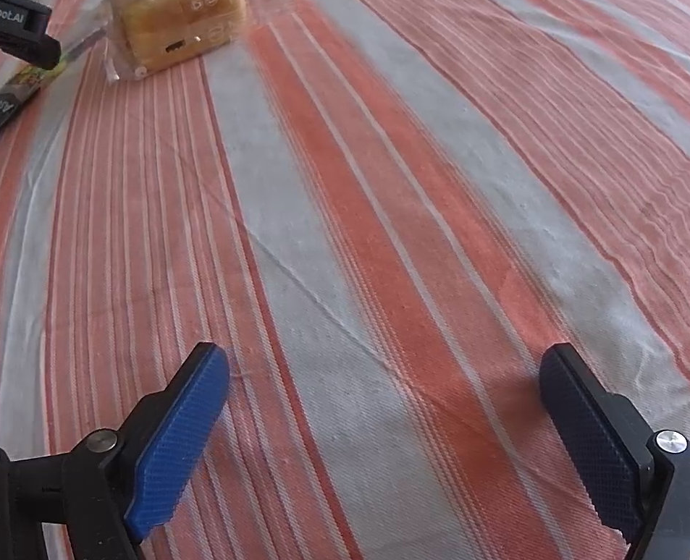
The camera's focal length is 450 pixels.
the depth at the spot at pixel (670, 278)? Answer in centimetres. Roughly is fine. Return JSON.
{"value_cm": 12}
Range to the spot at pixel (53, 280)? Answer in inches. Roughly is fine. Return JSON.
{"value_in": 6}
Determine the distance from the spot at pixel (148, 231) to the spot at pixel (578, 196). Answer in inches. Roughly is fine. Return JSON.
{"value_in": 6}
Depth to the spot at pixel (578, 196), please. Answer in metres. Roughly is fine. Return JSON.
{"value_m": 0.15}
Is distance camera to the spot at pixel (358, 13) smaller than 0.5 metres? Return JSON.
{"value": true}
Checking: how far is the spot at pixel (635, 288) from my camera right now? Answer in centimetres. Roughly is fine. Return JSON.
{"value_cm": 12}
